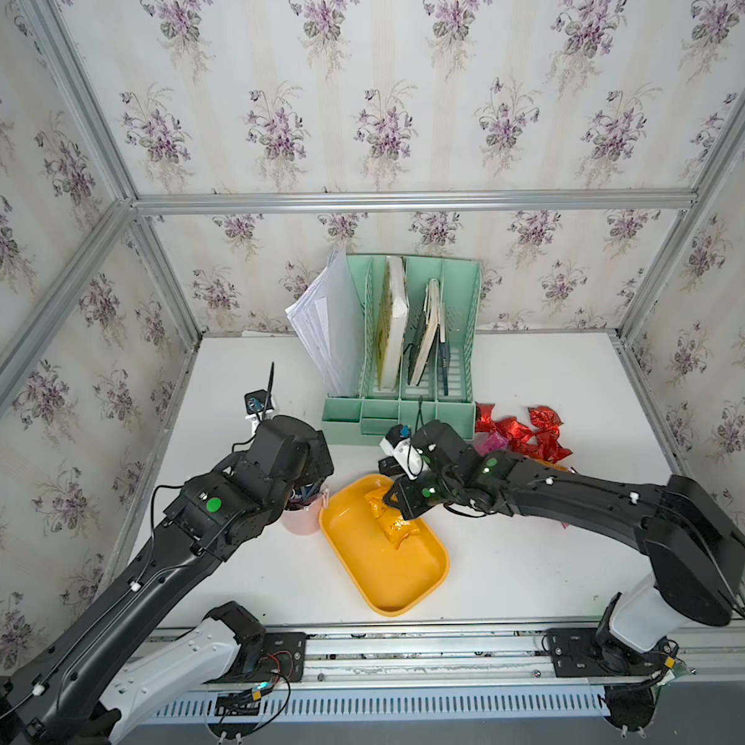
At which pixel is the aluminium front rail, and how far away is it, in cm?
(721, 649), 76.9 cm
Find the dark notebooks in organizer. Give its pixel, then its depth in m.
(429, 331), 0.977 m
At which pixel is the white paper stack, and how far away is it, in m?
(328, 315), 0.920 m
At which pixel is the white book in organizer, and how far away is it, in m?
(395, 303), 0.909 m
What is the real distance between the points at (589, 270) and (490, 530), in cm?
70.2
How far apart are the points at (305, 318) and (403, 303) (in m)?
0.196
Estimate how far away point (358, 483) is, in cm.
88.0
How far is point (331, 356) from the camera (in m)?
0.961
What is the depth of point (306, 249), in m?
1.077
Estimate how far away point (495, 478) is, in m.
0.608
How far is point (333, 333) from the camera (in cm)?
95.5
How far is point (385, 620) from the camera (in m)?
0.787
